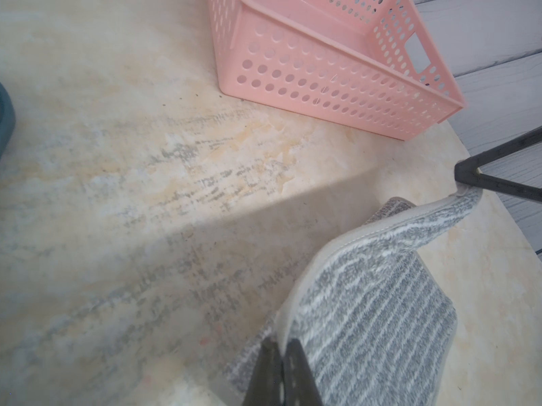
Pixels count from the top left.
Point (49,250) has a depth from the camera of 12.3 cm.
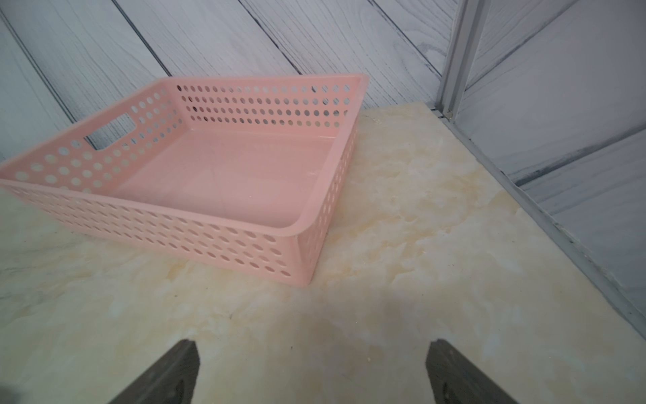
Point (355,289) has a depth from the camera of 18.7 cm.
